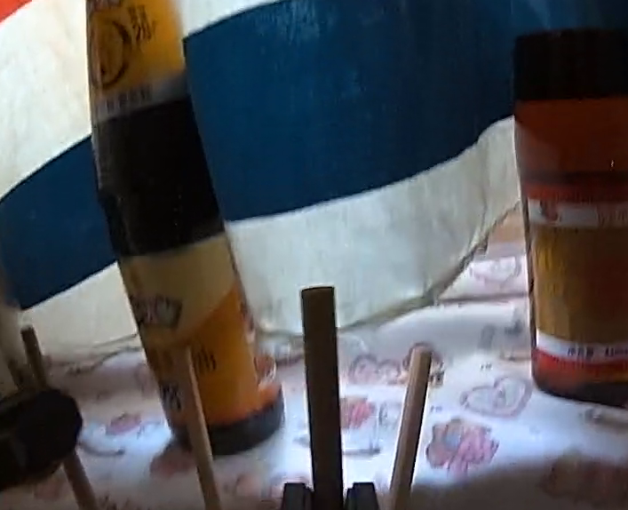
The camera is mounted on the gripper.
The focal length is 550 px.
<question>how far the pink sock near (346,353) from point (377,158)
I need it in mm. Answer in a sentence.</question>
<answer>I don't see any pink sock in this image.</answer>
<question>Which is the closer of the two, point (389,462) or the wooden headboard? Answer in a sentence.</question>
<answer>The camera can't see the wooden headboard from here.</answer>
<question>Roughly how far is point (11,271) from point (513,433) in the actual scene? I need it in mm. Tell me briefly.</question>
<answer>About 268mm apart.</answer>
<question>At which pixel can you see a darker wooden chopstick, and how far away, in mm?</question>
<answer>(322,399), 109mm</answer>
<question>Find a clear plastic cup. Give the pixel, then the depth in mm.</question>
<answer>I can't tell, because I don't see any clear plastic cup.</answer>
<question>Camera distance of point (219,47)? I need it in mm. Tell me briefly.</question>
<answer>157mm or so.</answer>
